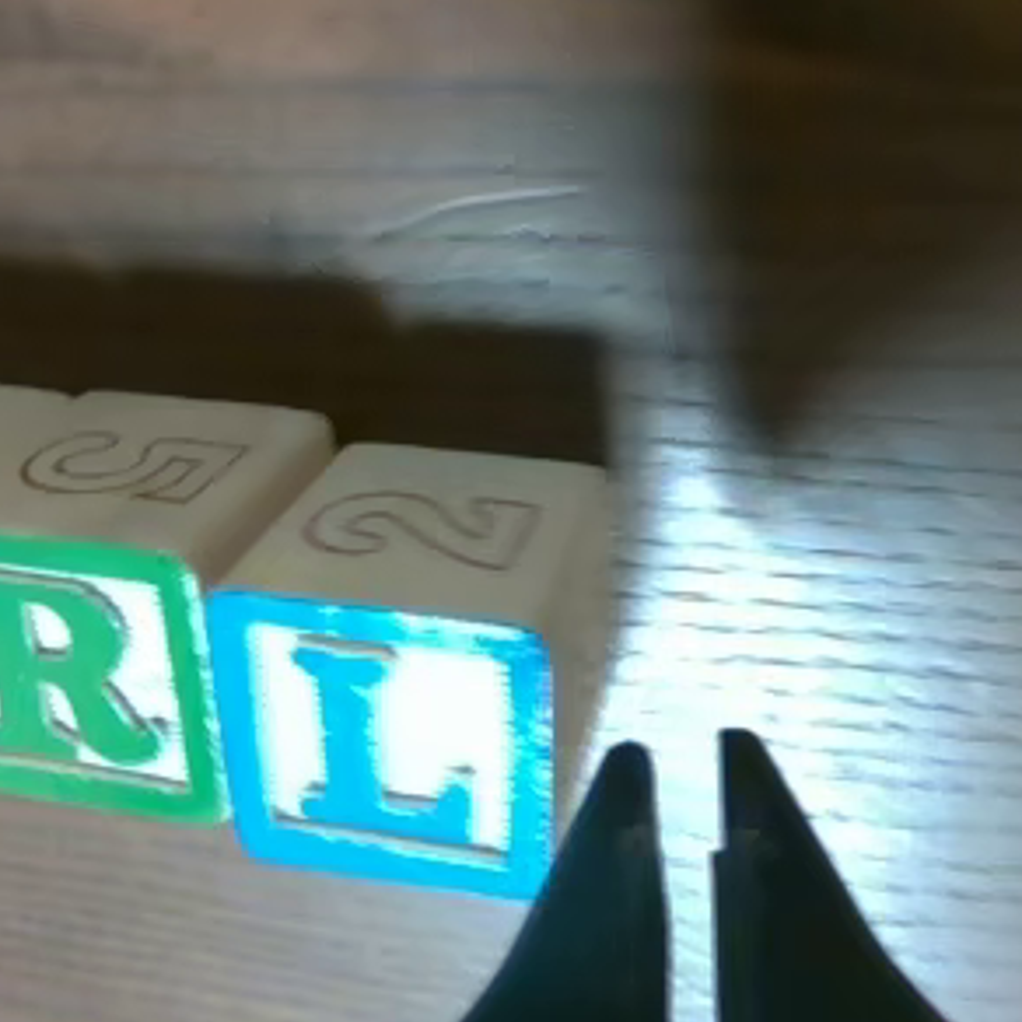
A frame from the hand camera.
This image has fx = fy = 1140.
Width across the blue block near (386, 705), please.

30 mm

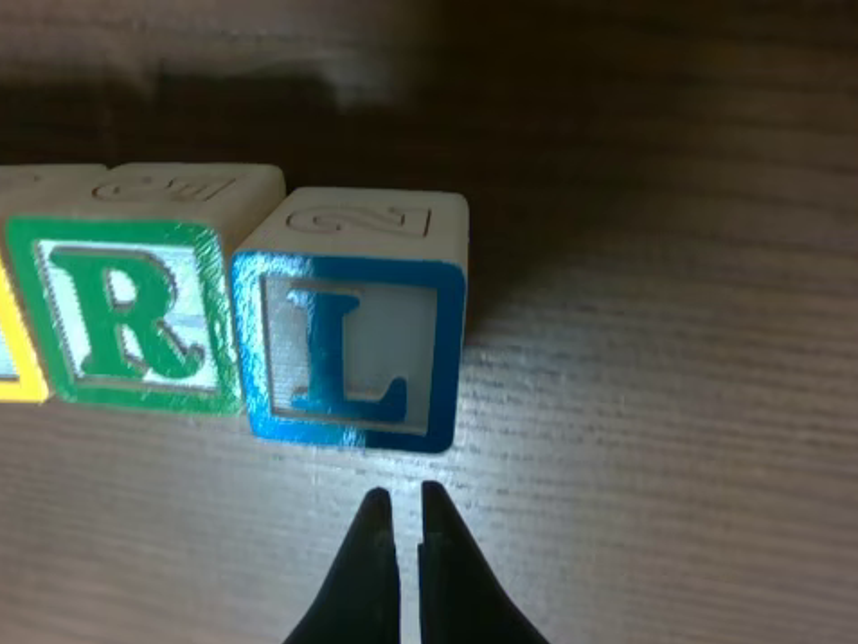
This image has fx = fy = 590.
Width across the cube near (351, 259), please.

29 mm

